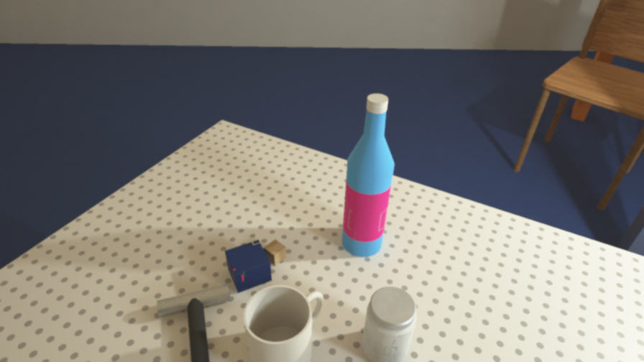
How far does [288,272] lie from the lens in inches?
28.85

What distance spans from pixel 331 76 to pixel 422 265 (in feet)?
7.382

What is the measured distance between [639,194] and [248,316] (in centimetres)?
203.5

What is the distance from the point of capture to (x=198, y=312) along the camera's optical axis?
2.094 feet

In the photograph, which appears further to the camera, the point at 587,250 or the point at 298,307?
the point at 587,250

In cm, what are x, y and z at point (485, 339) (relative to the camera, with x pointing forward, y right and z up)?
(63.8, 25.0, -24.2)

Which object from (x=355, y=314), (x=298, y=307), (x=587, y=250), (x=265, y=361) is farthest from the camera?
(x=587, y=250)

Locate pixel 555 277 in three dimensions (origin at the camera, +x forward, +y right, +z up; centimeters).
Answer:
(73.5, 41.2, -17.0)

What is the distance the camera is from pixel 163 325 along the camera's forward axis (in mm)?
647

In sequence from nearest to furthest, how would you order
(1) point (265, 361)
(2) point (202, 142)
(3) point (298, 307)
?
(1) point (265, 361), (3) point (298, 307), (2) point (202, 142)

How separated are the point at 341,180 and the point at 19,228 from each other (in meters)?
1.451

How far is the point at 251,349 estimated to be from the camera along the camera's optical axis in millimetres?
553

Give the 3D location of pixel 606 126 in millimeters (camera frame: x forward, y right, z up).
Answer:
(2370, 1613, 312)

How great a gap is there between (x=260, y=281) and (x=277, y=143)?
1.443 feet

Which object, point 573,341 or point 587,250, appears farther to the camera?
point 587,250

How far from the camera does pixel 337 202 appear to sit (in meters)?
0.882

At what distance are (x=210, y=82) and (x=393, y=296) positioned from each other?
244.3 centimetres

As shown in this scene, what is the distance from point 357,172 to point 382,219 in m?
0.113

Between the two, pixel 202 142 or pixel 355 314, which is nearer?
pixel 355 314

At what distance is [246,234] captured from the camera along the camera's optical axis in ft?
2.636

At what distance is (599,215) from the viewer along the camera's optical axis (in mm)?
1778

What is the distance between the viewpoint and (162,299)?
0.655 metres

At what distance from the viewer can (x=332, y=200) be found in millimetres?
888
